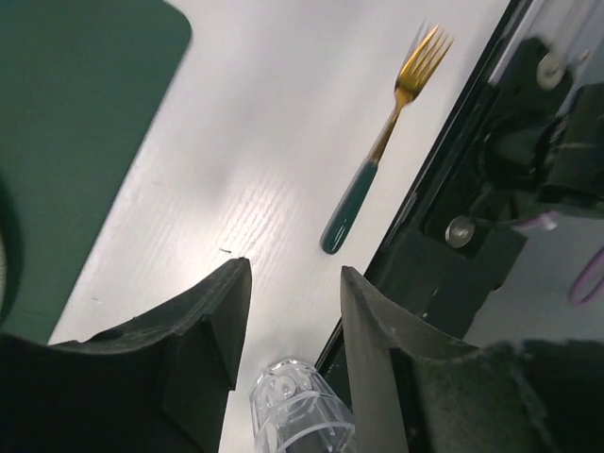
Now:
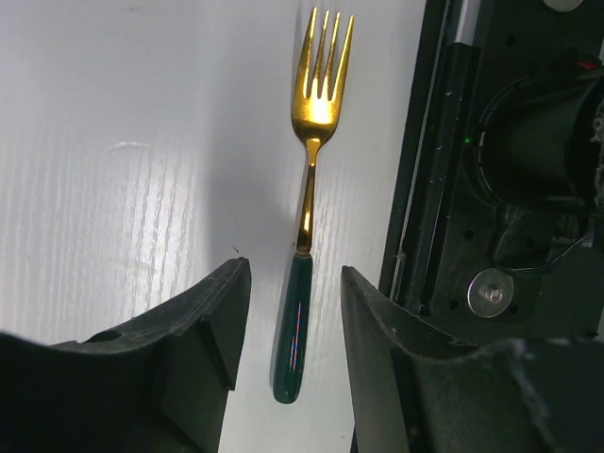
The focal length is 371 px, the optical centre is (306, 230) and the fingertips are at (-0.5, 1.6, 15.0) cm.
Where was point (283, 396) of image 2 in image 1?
[329, 250]
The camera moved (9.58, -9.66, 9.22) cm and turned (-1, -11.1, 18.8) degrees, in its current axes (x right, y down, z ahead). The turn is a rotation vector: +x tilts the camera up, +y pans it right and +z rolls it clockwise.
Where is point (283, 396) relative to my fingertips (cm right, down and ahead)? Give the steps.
In image 1: (329, 250)
Lens distortion: small
Without the rotation = (329, 250) rotated by (1, 11.1, -18.8) degrees = (406, 223)
Shift in y = 223 - 396 = -173 px
Pixels from centre = 223 - 230 = -7 px
Depth = (focal length × move down - pixels from centre × move ahead) / shift = (371 × (-9.66) - (-7) × 9.22) / (-173) = (-3583.86 - (-64.54)) / (-173) = -3519.32 / (-173) = 20.3 cm
Right of the camera = (x - centre x) × depth / focal length = (283 - 306) × 20.3 / 371 = -1.3 cm
Down from the camera = (y - centre y) × depth / focal length = (396 - 230) × 20.3 / 371 = 9.1 cm
Offset = (right, down, depth) - fingertips = (-1.3, 9.1, 20.3) - (-0.5, 1.6, 15.0) = (-0.8, 7.5, 5.3) cm
Between the fingers? no
